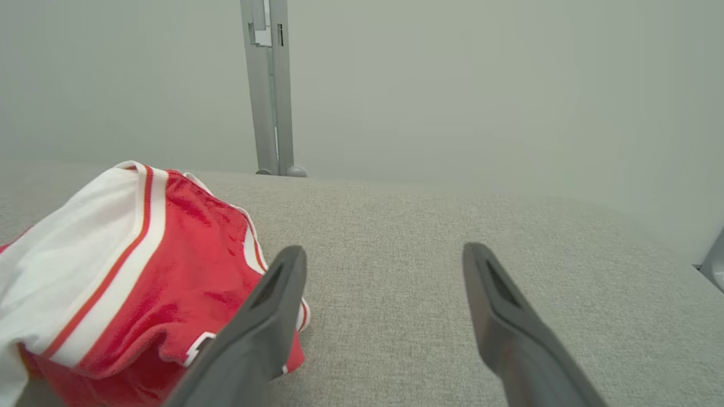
Which of pixel x=87, y=161 and the garment at x=194, y=258 is the camera farther from?
pixel x=87, y=161
Verify: pixel x=60, y=55 has smaller depth from the camera than pixel x=372, y=233.
No
Pixel x=100, y=168: less than 90 cm from camera?
Yes
Pixel x=358, y=278 nearer to the lens than pixel x=372, y=367?
No
